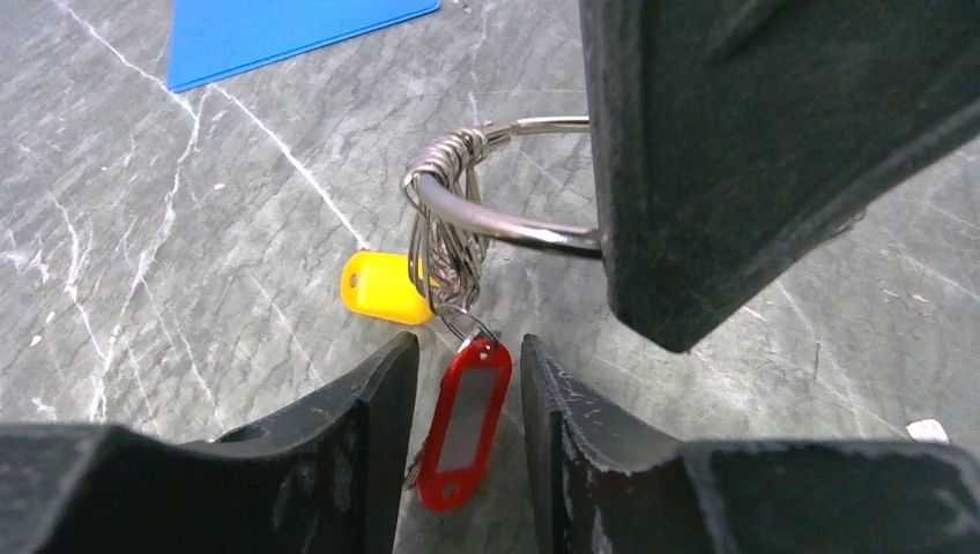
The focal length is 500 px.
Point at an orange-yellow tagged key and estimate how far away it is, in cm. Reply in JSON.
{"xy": [385, 287], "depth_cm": 16.0}
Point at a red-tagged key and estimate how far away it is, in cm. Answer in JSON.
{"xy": [465, 421], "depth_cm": 12.6}
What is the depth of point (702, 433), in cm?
13.9
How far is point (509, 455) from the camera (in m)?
0.144
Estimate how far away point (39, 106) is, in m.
0.292
